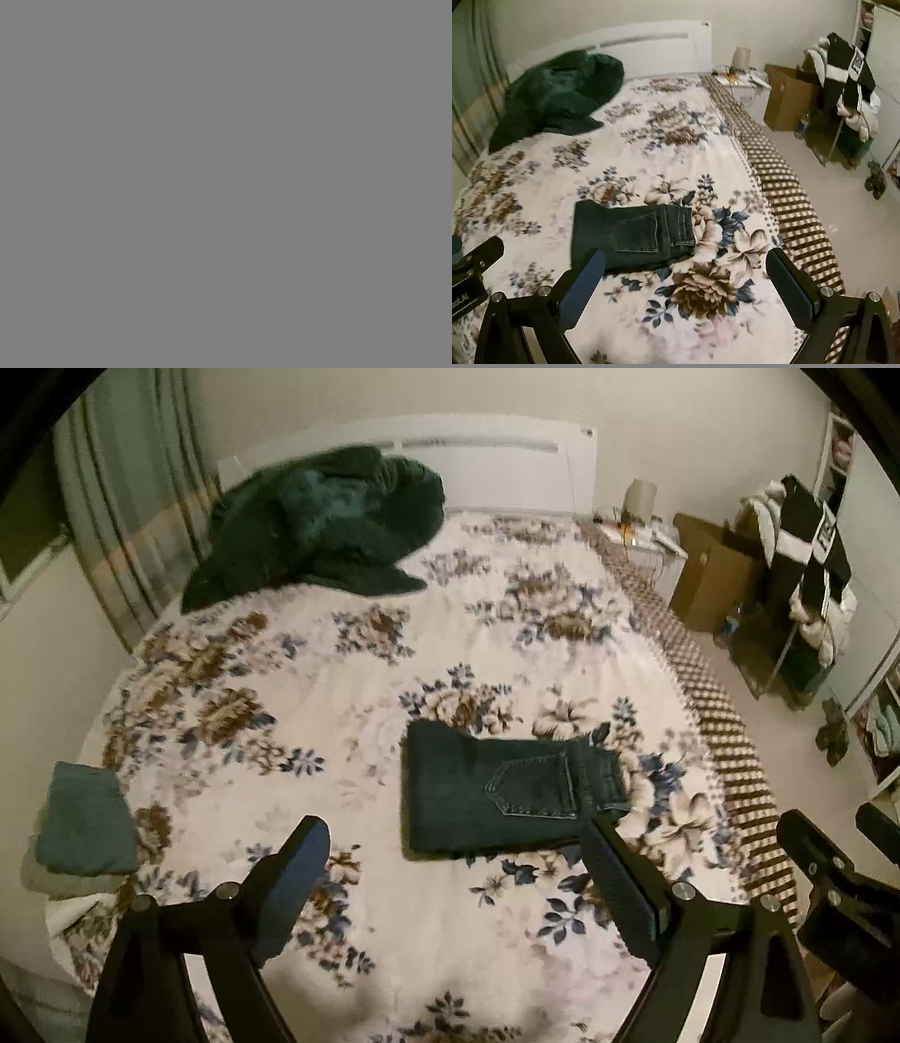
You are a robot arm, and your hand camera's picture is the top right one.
(1) depth check: the point at column 801, row 228 beyond the point at column 620, row 117? True or false?
Solution: false
(2) How far is the point at column 658, row 195 from me, looking through this camera in millimeters? Tell me briefly.
Solution: I'd say 533 millimetres.
(3) How much distance separates the camera from the point at column 616, row 55 in millimeters? Tell me briefly.
Solution: 1148 millimetres from the camera.
(4) In this image, is the point at column 684, row 141 over 400 millimetres away from the camera? True or false?
Solution: true
